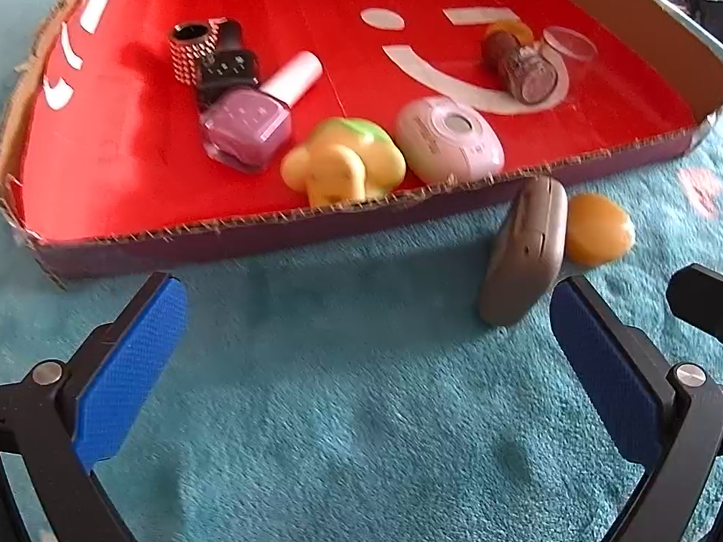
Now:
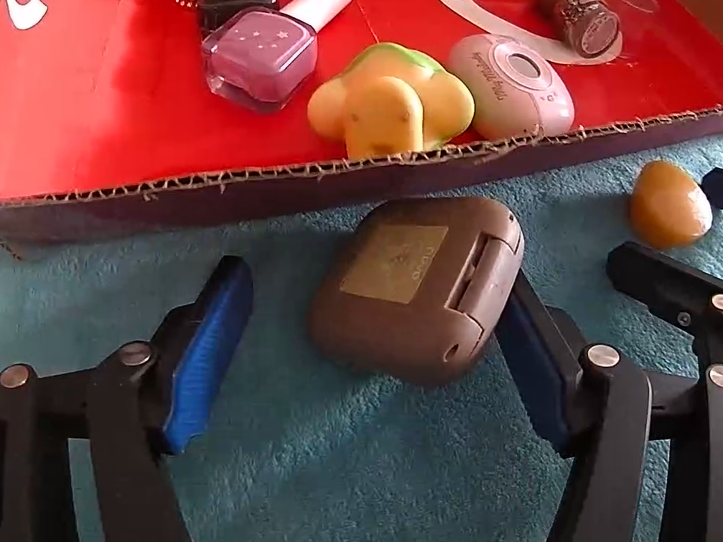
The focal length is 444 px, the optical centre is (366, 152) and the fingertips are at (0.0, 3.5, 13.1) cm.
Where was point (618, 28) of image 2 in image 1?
[558, 76]
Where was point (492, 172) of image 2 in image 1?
[430, 212]
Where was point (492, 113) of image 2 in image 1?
[427, 165]
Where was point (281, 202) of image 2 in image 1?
[262, 241]
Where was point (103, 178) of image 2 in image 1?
[130, 225]
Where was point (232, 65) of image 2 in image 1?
[223, 137]
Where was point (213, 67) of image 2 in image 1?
[209, 137]
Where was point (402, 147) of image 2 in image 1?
[348, 197]
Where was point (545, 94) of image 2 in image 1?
[474, 146]
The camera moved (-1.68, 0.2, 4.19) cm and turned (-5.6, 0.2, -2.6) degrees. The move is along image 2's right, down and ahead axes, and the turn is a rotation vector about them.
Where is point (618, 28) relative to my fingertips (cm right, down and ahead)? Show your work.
Same point in image 1: (558, 76)
Lens distortion: too large to triangulate
Depth: about 20.0 cm
Right of the camera: about 13.3 cm
Down from the camera: about -6.5 cm
Offset = (right, down, depth) - fingertips = (13.3, -6.5, 20.0) - (0.0, 3.5, 13.1) = (13.3, -10.0, 6.9) cm
Between the fingers? no
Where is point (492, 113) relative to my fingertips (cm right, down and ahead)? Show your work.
Same point in image 1: (427, 165)
Lens distortion: small
Without the rotation = (427, 165) rotated by (5.6, -0.2, 2.6) degrees = (426, 124)
Disparity in x = 426 - 492 = -66 px
Pixels from centre = 426 - 366 = 60 px
Depth = (focal length * move right - pixels from centre * move ahead) / disparity = (444 * (-1.68) - 60 * 4.19) / (-66) = (-745.92 - 251.4) / (-66) = -997.32 / (-66) = 15.1 cm
Right of the camera = (x - centre x) * depth / focal length = (492 - 366) * 15.1 / 444 = 4.3 cm
Down from the camera = (y - centre y) * depth / focal length = (113 - 152) * 15.1 / 444 = -1.3 cm
Offset = (right, down, depth) - fingertips = (4.3, -1.3, 15.1) - (0.0, 3.5, 13.1) = (4.3, -4.8, 2.0) cm
Between the fingers? no
